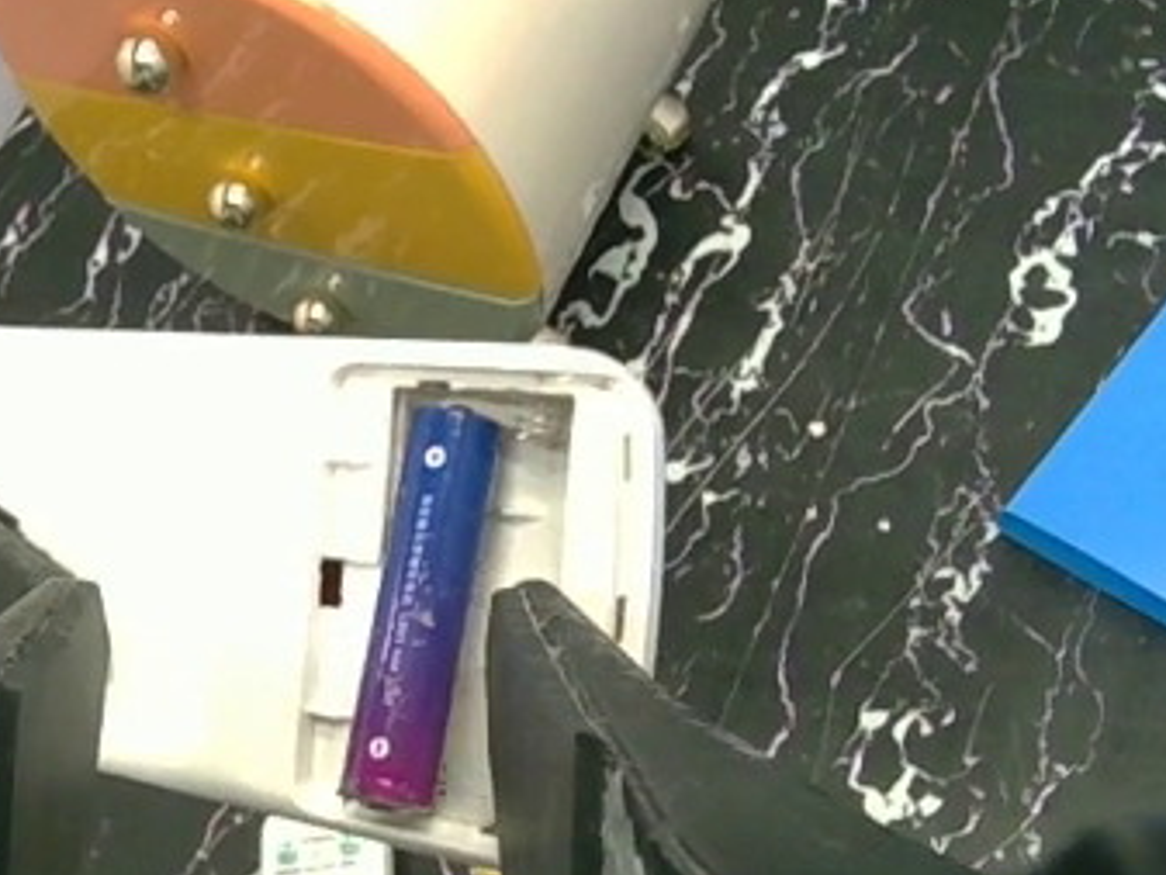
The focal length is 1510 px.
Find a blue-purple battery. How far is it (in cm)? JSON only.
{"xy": [451, 437], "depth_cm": 15.7}
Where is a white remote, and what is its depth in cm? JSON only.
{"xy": [326, 873], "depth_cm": 54.1}
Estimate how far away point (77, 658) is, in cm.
14.5
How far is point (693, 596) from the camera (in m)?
0.562
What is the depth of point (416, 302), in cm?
58.3
